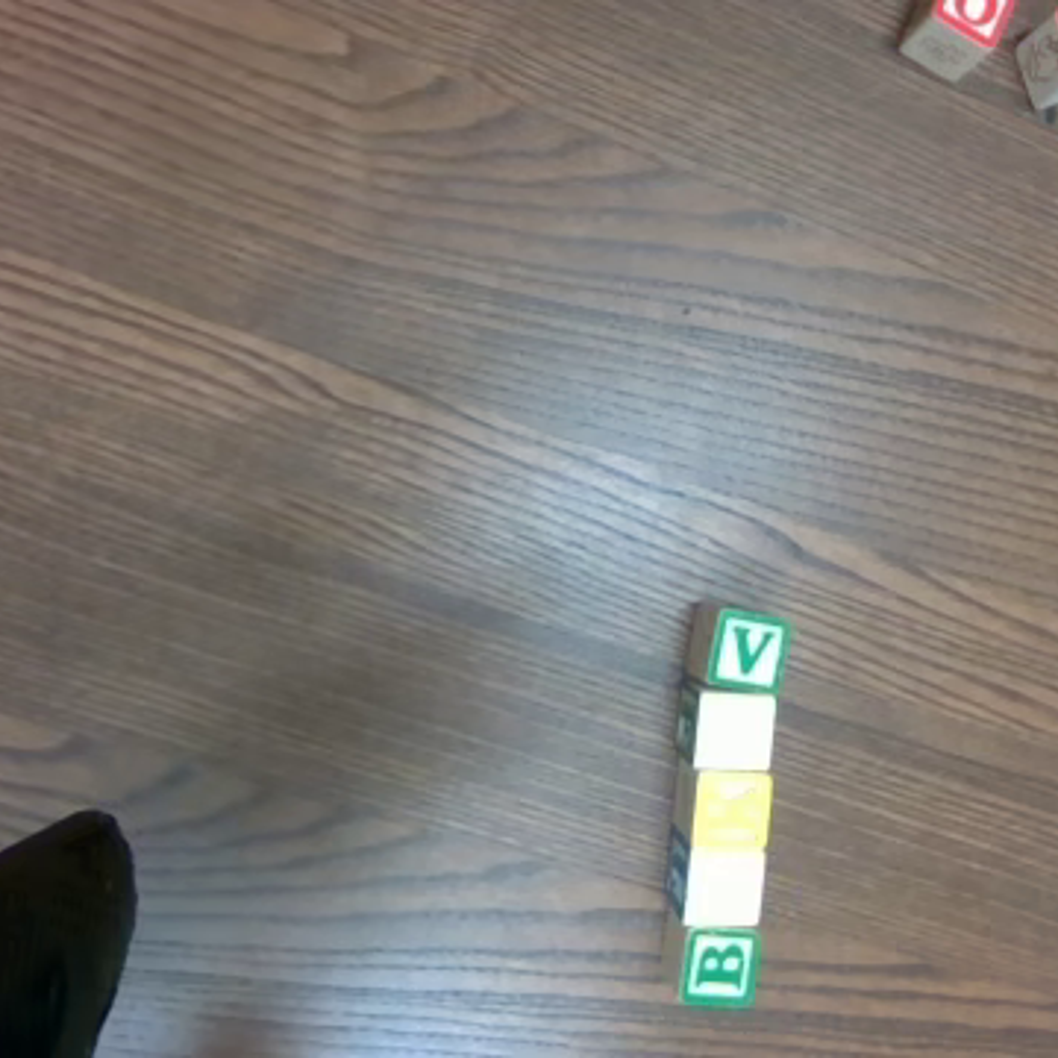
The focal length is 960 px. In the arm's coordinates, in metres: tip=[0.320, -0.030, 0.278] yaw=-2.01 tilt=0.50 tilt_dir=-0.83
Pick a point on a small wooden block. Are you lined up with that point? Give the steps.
Small wooden block: pixel (727, 721)
Where the gripper would land: (466, 621)
Gap right in the image ≈ 0.098 m
Gap up in the image ≈ -0.037 m
Image right, in the arm's axes = (cos(yaw), sin(yaw)) = (cos(-2.01), sin(-2.01)) = (-0.425, -0.905)
Image up, in the arm's axes = (-sin(yaw), cos(yaw)) = (0.905, -0.425)
Move = gap right × image right + gap up × image up = 0.098 × (-0.425, -0.905) + (-0.037) × (0.905, -0.425) = (-0.075, -0.073) m
Goal = tip + move = (0.320, -0.030) + (-0.075, -0.073) = (0.245, -0.103) m
Length of the move = √((-0.075)² + (-0.073)²) = 0.105 m
Lined up (within 0.02 m)? 0.105 ≥ 0.02, so no
